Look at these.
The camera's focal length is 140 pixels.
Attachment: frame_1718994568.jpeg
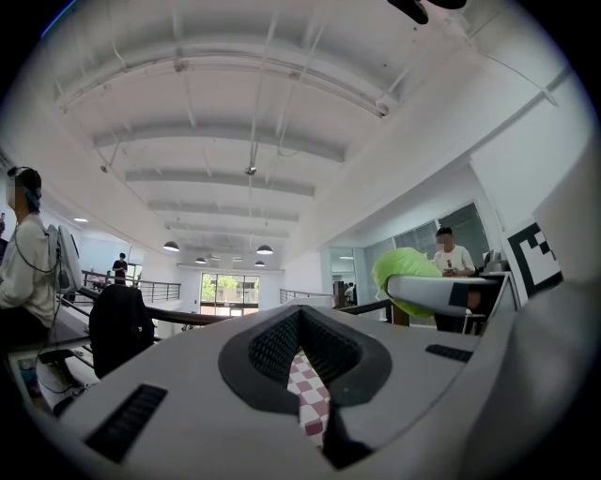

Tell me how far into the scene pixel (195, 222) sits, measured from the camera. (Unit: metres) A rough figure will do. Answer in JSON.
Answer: {"answer_m": 4.6}
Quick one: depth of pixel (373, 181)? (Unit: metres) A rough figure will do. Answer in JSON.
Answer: {"answer_m": 1.7}
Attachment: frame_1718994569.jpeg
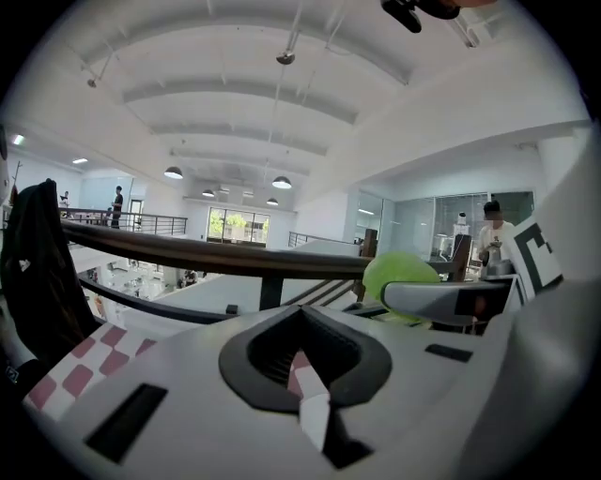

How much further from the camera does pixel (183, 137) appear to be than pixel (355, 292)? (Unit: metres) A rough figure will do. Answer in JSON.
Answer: {"answer_m": 1.0}
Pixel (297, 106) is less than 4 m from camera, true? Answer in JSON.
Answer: {"answer": true}
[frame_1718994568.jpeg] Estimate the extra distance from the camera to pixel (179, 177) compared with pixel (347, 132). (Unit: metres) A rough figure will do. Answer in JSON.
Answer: {"answer_m": 0.7}
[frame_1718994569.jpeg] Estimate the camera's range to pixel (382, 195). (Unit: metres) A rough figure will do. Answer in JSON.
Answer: {"answer_m": 3.0}
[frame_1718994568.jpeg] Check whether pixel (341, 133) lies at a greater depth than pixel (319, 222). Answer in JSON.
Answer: {"answer": false}
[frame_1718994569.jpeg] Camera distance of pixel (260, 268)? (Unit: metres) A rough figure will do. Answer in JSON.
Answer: {"answer_m": 0.3}
